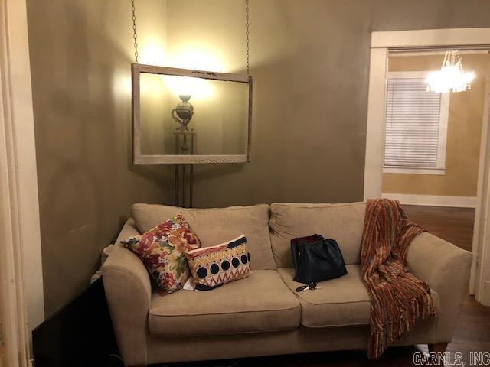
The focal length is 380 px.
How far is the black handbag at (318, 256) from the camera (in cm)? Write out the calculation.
Edge pixels: (292, 259), (343, 259)
Real size ≈ 31.1 cm
Apparent size = 343 − 292 = 51 px
Distance from the camera = focal length × real size ÷ apparent size = 380 × 31.1 ÷ 51 = 231.7 cm
